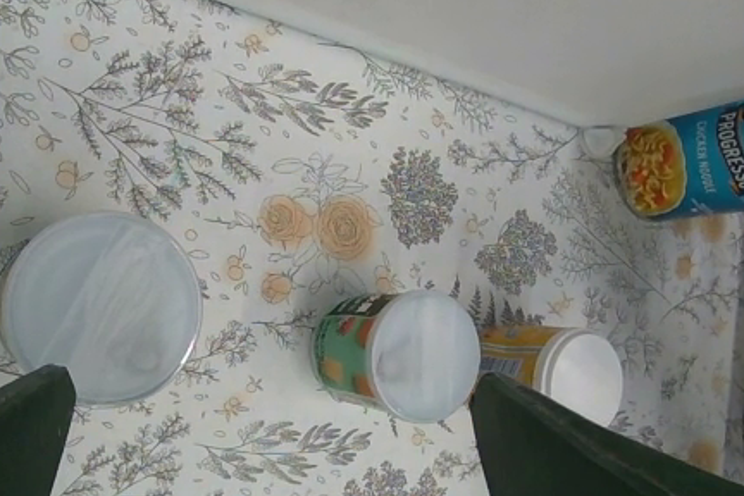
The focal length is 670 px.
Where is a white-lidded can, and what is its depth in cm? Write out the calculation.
Pixel: (99, 298)
Edge pixels: (17, 258), (189, 352)
Span in pixels = sqrt((189 - 17)**2 + (352 - 258)**2) = 196 px
True span ~ 7.5 cm
Distance = focal length * true span / span in pixels = 670 * 7.5 / 196 = 25.6 cm
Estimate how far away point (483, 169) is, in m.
0.446
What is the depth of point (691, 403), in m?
0.542
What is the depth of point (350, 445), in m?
0.400
